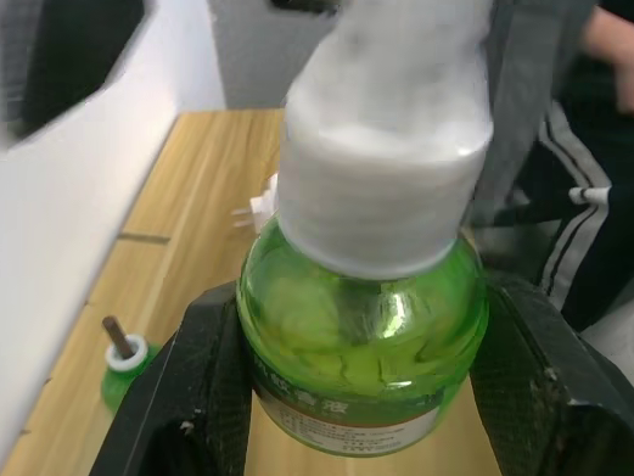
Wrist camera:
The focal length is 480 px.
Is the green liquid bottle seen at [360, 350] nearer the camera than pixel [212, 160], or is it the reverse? the green liquid bottle seen at [360, 350]
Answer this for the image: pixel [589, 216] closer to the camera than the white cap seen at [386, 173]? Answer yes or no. no
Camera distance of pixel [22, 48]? 68 millimetres
